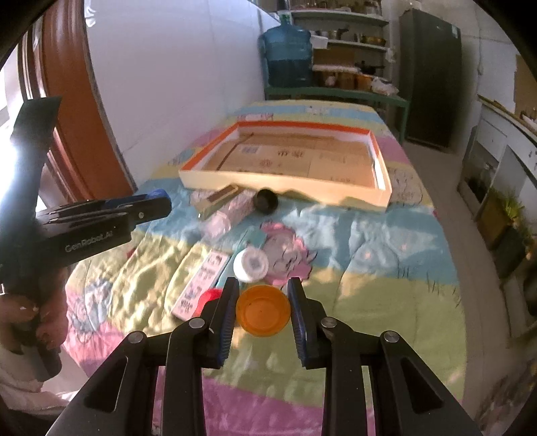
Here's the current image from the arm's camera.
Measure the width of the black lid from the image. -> 3.1 cm.
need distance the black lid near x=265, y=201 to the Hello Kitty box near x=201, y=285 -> 12.0 cm.
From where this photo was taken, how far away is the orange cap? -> 9.9 cm.
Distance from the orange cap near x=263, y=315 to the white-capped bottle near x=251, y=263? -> 8.2 cm.
